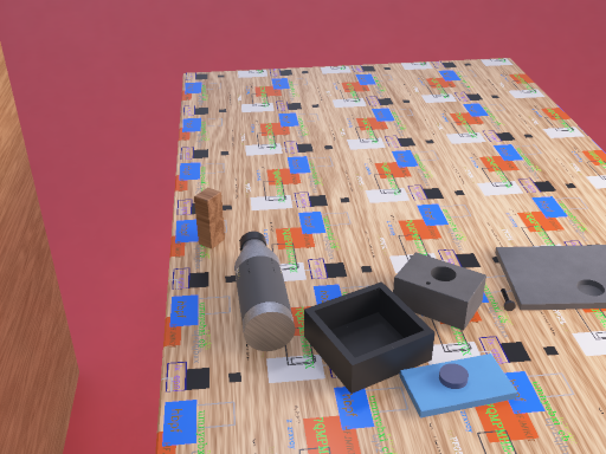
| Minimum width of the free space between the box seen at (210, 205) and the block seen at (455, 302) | 225 millimeters |
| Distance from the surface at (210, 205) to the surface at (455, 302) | 294 millimeters |
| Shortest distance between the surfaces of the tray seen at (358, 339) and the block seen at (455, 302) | 15 millimeters |
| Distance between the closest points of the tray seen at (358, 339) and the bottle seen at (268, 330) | 11 millimeters |
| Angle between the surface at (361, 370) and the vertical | 0 degrees |
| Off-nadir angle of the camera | 57 degrees |
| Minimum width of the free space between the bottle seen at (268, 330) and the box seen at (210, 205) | 43 millimeters |
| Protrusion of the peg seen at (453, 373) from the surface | 7 millimeters |
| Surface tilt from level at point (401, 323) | 90 degrees |
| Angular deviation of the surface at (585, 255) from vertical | 90 degrees |
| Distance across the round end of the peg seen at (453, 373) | 26 millimeters |
